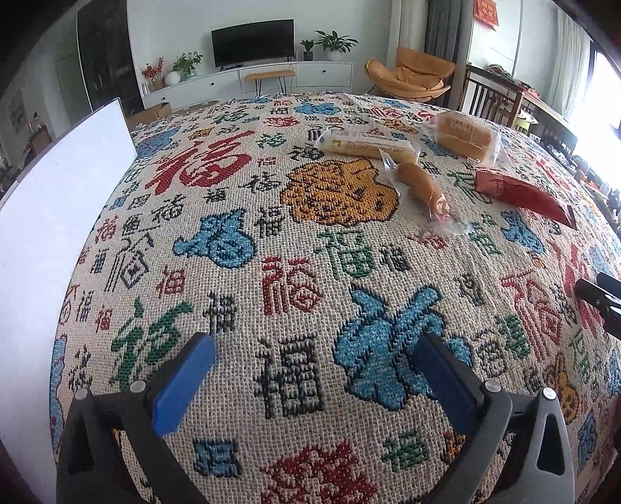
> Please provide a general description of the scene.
A surface covered with a patterned woven cloth bears several packaged, food-like items, with dark gripper fingers visible at the bottom of the view. The cloth is decorated with colorful Chinese characters and other motifs. Behind it is a bright room with a television, a white cabinet, potted plants and a tan chair.
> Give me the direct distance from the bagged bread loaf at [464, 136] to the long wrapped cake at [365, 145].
134 millimeters
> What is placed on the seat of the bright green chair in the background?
The chair in the background is not bright green; it is tan or orange-brown.
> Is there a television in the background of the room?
Yes, a television stands on the white cabinet in the background.
